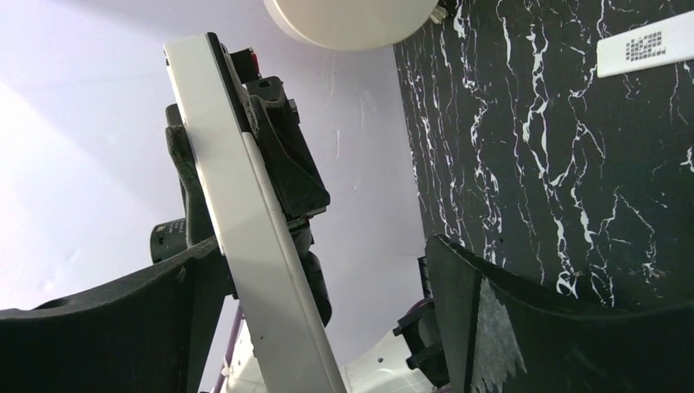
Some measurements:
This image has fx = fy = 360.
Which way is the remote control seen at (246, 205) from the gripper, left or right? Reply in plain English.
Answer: The remote control seen at (246, 205) is positioned to the gripper's left.
